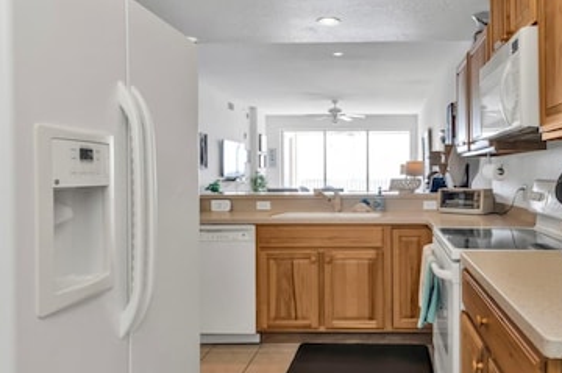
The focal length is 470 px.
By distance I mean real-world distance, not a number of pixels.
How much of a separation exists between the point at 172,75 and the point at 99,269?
70cm

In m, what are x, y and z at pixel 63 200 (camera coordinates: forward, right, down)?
(1.20, -0.50, 0.03)

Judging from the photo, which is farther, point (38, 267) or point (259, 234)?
point (259, 234)

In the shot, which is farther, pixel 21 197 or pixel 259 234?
pixel 259 234

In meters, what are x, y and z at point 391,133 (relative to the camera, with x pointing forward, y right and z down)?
(9.96, 2.43, -1.16)

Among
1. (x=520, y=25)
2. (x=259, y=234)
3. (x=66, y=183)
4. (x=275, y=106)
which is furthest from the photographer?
(x=275, y=106)

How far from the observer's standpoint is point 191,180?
1.82 meters

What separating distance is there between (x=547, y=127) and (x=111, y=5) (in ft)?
4.78

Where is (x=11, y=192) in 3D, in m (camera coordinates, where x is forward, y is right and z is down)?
(0.97, -0.49, 0.01)

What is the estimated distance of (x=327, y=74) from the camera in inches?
226

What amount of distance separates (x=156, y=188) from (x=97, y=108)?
0.32m

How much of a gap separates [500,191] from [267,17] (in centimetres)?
205

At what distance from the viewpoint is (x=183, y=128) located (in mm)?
1751

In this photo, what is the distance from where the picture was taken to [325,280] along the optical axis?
10.9 ft

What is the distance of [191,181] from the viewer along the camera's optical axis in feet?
5.96

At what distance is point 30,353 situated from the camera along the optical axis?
3.35ft

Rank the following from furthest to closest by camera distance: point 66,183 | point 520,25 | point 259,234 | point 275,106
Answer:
point 275,106, point 259,234, point 520,25, point 66,183

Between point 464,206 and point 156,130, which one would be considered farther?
point 464,206

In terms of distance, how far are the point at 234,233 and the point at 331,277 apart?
75cm

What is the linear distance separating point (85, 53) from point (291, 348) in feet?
8.73

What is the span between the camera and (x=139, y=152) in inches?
52.5

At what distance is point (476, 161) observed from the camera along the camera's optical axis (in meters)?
3.90

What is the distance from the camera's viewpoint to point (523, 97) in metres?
1.66
